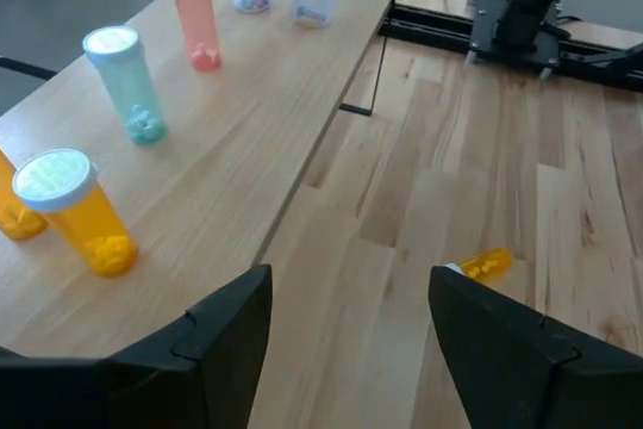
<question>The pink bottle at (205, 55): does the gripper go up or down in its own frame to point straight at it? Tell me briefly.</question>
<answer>Move the gripper up.</answer>
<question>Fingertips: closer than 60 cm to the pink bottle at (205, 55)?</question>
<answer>Yes.</answer>
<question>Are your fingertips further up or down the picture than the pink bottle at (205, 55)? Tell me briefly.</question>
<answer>The fingertips are further down in the picture.</answer>
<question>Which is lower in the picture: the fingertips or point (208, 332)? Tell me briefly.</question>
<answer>In the picture, point (208, 332) appears lower than the fingertips.</answer>
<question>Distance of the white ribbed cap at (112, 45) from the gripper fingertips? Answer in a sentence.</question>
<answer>The separation between the fingertips and the white ribbed cap at (112, 45) measures 17.9 cm.</answer>
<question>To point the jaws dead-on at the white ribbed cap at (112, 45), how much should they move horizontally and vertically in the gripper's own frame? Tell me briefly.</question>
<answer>Move the gripper 11.8 cm left and 7.1 cm up.</answer>
